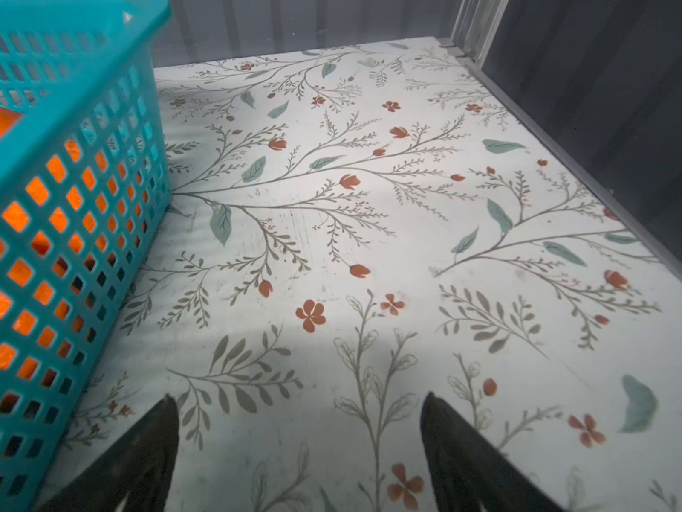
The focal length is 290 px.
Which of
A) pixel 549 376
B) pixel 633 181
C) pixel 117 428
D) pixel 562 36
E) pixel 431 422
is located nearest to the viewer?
pixel 431 422

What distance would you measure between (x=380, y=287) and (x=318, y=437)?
7.8cm

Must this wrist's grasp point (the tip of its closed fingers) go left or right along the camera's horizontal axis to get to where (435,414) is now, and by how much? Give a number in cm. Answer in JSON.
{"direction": "right", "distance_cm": 4.0}

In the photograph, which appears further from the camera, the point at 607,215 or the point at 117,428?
the point at 607,215

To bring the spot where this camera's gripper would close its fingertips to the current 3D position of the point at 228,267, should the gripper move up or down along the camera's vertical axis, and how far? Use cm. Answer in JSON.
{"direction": "up", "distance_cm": 4.3}

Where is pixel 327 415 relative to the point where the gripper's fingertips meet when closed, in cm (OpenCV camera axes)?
(0.5, 1.8, 3.7)

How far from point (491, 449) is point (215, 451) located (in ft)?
0.350

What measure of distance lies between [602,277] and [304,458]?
0.623 ft

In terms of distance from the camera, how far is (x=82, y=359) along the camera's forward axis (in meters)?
0.124

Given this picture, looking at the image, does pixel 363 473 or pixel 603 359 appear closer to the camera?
pixel 363 473

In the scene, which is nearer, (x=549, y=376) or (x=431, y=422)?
(x=431, y=422)

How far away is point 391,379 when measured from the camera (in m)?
0.143

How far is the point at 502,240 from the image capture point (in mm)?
196

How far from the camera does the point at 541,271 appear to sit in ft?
0.609

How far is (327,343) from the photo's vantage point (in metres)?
0.149

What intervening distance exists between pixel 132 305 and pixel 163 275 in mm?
22

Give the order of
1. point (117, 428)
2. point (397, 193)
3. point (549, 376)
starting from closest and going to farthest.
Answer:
point (117, 428)
point (549, 376)
point (397, 193)

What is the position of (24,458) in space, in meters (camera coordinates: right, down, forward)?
(-0.121, 0.072, 0.095)

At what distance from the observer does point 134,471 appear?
6.6cm

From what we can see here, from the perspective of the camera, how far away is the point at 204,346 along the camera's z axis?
5.60 inches

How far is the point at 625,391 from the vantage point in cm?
15.1

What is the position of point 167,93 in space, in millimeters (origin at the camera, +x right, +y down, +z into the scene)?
(-183, -160, 279)

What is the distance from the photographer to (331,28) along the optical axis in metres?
0.382

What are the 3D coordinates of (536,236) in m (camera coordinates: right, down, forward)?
(0.123, -0.012, 0.200)

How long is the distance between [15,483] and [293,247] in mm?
152

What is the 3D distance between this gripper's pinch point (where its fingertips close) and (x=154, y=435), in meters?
0.045

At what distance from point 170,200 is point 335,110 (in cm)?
16.8
